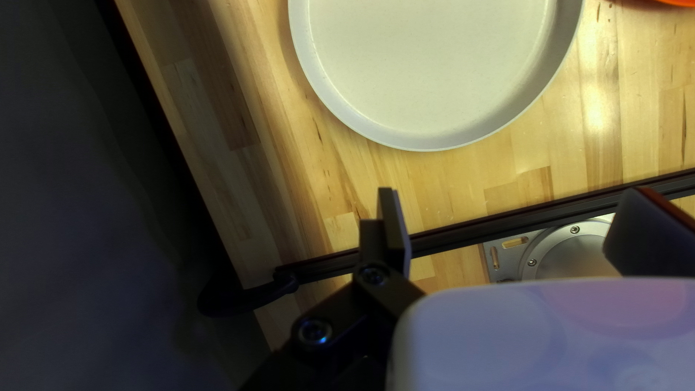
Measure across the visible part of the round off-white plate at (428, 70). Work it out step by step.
Real span: about 22.3 cm
Edge pixels: (306, 75), (554, 75)
Apparent span = 554 - 306 = 248 px
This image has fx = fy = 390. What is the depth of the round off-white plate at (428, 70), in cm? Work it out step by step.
Distance from the camera = focal length * real span / apparent span = 390 * 22.3 / 248 = 35.1 cm
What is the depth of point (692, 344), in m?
0.065
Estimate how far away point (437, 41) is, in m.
0.352
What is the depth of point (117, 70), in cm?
45.9
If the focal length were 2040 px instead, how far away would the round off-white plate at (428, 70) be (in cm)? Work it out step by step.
Distance from the camera = focal length * real span / apparent span = 2040 * 22.3 / 248 = 183.4 cm
